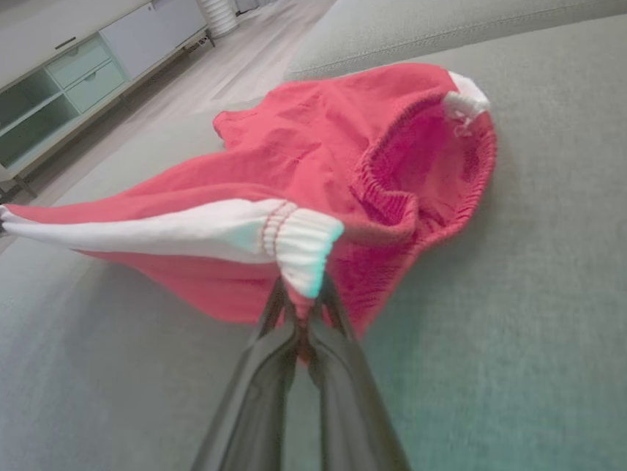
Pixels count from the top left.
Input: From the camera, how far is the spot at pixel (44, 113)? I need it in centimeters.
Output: 200.4 centimeters
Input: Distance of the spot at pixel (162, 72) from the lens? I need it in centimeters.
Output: 299.0 centimeters
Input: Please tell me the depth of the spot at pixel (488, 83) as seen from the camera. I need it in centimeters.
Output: 27.8 centimeters
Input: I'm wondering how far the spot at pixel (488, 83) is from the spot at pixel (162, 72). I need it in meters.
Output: 3.285 meters
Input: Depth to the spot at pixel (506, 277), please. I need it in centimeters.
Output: 16.4 centimeters
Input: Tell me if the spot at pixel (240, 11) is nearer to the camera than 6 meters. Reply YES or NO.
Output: YES
